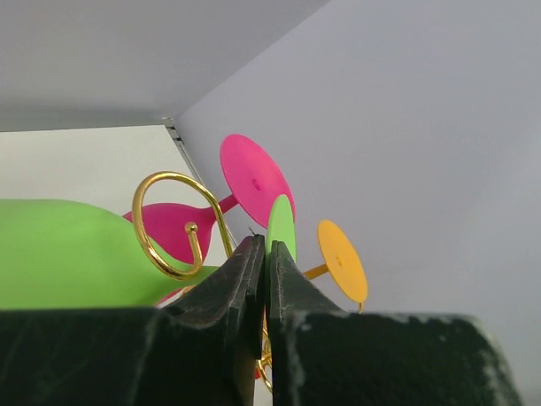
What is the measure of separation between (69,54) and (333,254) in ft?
1.368

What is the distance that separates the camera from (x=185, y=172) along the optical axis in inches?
29.64

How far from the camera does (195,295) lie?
0.278 feet

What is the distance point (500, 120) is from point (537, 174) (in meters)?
0.118

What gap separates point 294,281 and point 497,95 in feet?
2.223

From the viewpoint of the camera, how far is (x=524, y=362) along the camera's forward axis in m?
0.677

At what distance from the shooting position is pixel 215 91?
2.595 ft

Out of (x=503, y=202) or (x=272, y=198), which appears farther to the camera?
(x=503, y=202)

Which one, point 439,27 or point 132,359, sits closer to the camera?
point 132,359

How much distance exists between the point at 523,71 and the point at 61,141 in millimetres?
768

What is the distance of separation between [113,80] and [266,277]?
550 millimetres

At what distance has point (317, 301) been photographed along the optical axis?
0.264 feet

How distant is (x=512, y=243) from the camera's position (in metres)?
0.642

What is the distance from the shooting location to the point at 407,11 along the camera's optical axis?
2.023ft

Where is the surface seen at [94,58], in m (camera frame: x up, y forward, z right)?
(0.197, 0.477, -0.241)

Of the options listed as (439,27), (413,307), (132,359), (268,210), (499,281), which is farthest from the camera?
(413,307)

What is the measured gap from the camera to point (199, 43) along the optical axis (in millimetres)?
574

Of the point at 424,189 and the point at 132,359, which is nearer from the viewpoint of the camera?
the point at 132,359

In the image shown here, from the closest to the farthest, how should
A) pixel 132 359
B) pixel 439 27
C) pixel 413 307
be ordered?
1. pixel 132 359
2. pixel 439 27
3. pixel 413 307

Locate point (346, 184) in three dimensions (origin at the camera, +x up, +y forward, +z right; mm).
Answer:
(38, 726, 160)

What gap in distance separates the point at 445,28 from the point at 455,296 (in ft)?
1.686

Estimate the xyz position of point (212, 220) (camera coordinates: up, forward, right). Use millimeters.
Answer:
(-13, 264, -43)

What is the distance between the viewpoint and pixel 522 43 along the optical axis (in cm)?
57.3
